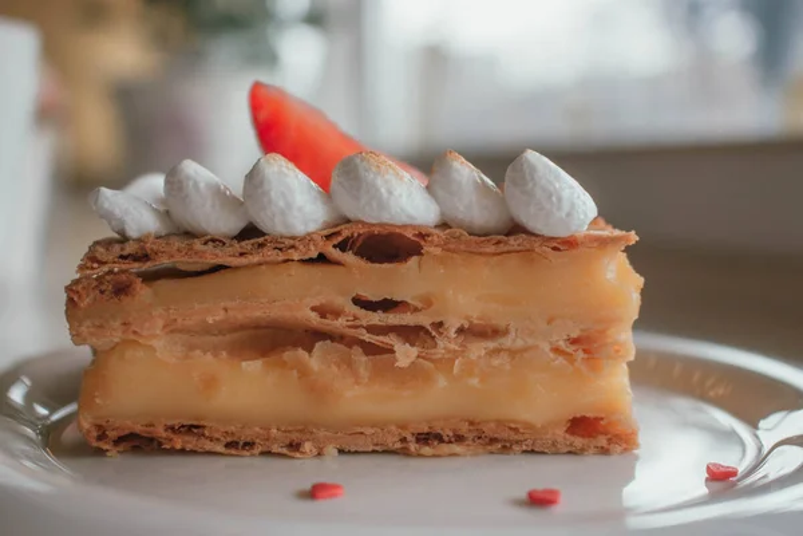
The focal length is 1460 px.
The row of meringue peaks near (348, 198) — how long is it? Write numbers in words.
eighty-six millimetres
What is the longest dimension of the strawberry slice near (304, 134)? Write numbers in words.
thirty-eight millimetres
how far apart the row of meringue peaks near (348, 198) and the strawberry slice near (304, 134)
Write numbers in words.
thirty-nine millimetres
